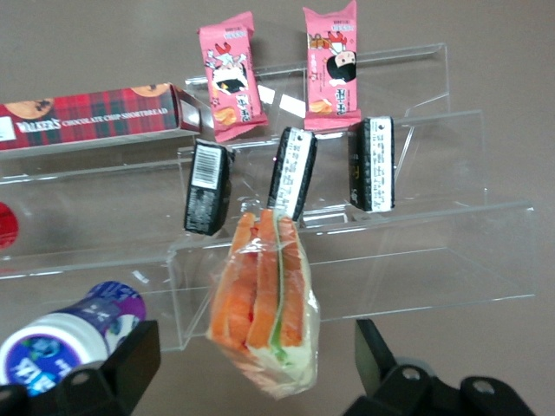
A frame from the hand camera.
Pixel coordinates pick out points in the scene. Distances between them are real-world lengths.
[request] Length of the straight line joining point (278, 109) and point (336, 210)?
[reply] 13.8 cm.
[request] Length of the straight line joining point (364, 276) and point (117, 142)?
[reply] 31.7 cm.
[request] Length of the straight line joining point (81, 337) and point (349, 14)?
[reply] 35.0 cm.
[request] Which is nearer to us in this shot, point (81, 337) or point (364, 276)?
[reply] Point (81, 337).
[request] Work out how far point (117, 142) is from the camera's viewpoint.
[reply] 32.7 cm.
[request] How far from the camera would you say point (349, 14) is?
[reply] 32.7 cm.
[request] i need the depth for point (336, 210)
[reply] 40.3 cm.
